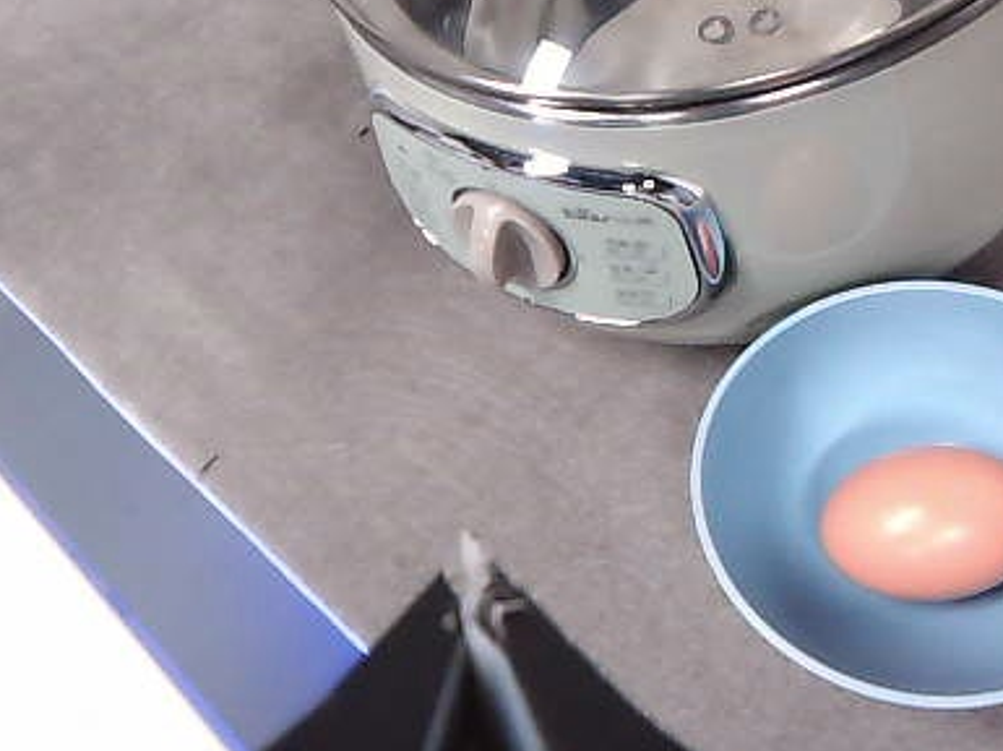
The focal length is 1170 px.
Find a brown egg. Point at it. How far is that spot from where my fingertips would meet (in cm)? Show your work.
Where the fingertips would meet: at (473, 598), depth ≈ 13.4 cm
Brown egg: at (941, 520), depth ≈ 32.4 cm
Forward = object depth - fingertip depth = 32.4 - 13.4 = 19.0 cm
Right of the fingertips ≈ 12.8 cm
Down from the fingertips ≈ 1.5 cm
Distance = √(forward² + right² + down²) = √(19.0² + 12.8² + 1.5²) = 23.0 cm
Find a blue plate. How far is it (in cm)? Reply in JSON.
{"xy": [884, 368], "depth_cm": 36.1}
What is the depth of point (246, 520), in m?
0.429
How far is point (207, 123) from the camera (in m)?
0.530
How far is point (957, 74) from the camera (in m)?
0.294
